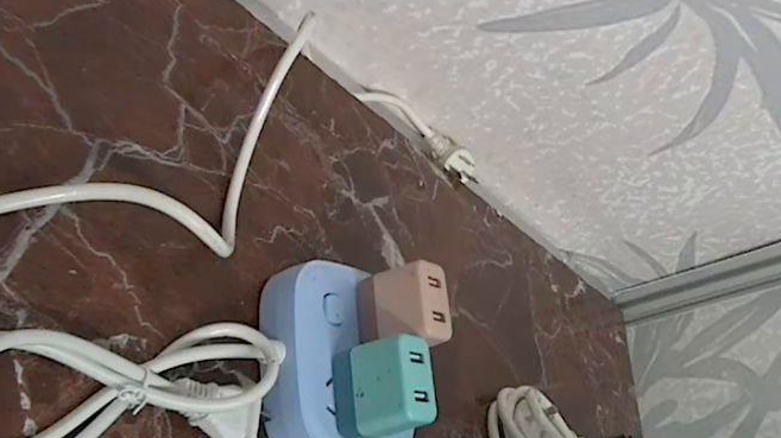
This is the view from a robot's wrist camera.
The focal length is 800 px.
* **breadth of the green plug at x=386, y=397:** 5.0 centimeters
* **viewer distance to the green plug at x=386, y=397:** 39.2 centimeters
